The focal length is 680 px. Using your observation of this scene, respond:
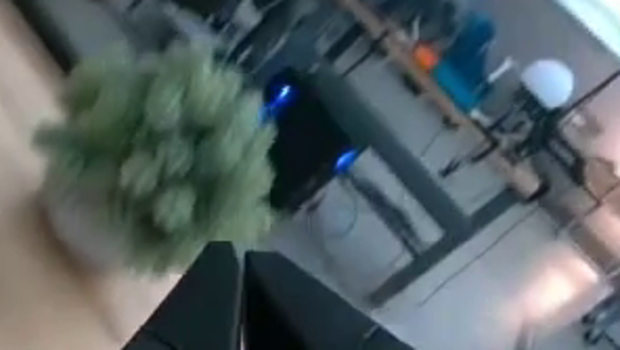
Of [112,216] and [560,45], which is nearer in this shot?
[112,216]

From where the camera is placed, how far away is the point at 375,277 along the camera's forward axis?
3.181 meters

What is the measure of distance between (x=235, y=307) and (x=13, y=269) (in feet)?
1.058

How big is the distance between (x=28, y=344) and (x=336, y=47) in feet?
10.554

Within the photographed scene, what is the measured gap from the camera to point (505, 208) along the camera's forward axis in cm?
305.2

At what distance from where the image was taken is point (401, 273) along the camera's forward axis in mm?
3177

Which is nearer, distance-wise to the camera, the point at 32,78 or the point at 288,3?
the point at 32,78

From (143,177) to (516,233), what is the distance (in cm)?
391.5

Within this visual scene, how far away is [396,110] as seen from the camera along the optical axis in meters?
3.346

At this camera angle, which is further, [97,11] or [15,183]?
[97,11]

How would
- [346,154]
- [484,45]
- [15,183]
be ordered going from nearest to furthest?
[15,183], [346,154], [484,45]

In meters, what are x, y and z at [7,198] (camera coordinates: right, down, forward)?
(-0.186, 0.015, 0.394)

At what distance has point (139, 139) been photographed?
349 millimetres

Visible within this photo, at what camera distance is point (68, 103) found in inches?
14.88

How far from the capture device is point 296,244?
2.885 m

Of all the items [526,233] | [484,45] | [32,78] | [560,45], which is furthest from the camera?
[526,233]

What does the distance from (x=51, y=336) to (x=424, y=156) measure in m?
2.996

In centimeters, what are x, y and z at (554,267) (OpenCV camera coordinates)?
(129.8, 49.7, 402.0)

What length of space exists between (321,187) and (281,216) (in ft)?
0.702

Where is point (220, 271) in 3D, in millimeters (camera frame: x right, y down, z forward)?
(-12, 13, 92)

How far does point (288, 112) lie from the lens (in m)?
2.977

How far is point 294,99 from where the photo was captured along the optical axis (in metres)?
2.960

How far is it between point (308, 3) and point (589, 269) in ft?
6.876
